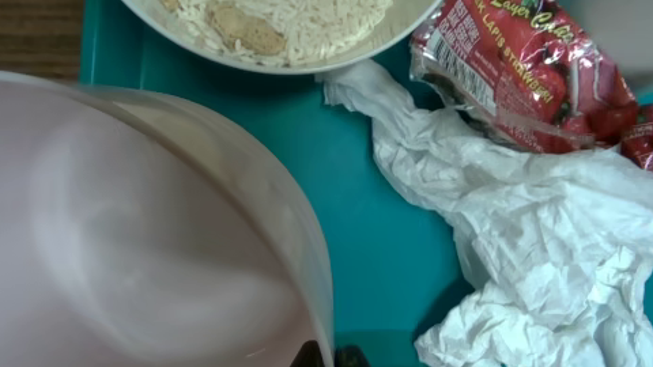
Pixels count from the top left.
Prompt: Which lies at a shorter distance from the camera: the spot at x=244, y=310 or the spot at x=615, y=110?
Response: the spot at x=244, y=310

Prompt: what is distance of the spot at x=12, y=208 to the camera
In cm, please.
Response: about 12.2 cm

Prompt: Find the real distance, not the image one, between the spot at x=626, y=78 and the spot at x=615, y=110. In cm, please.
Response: about 1.6 cm

